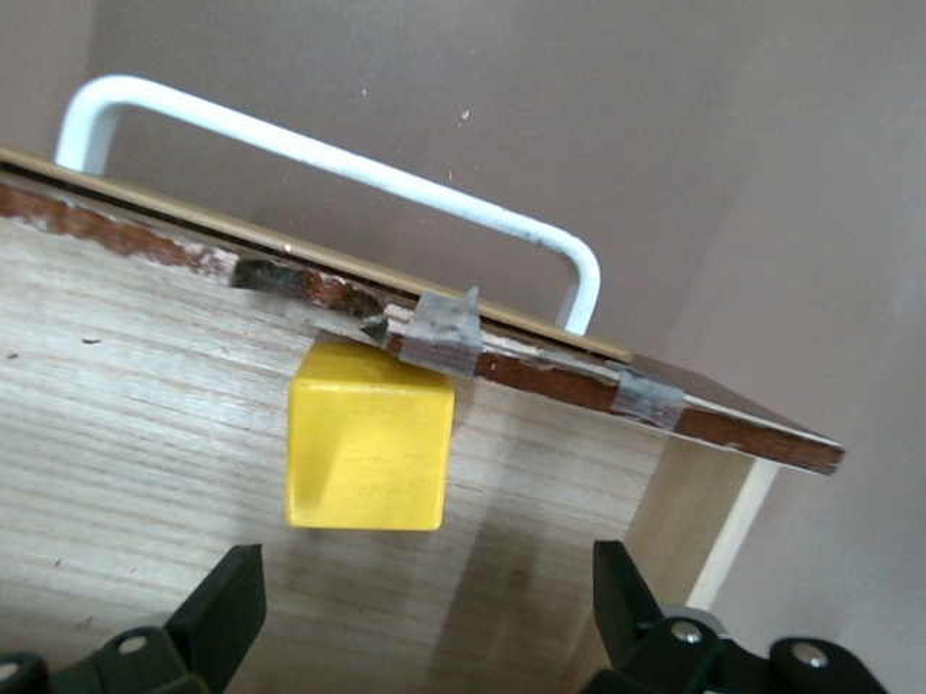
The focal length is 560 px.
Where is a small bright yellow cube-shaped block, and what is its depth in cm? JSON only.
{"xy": [371, 415], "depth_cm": 16.3}
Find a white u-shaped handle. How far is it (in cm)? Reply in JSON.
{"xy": [94, 109], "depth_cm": 15.2}
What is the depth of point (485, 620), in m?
0.247
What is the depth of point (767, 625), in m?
0.437
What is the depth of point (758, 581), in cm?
42.3
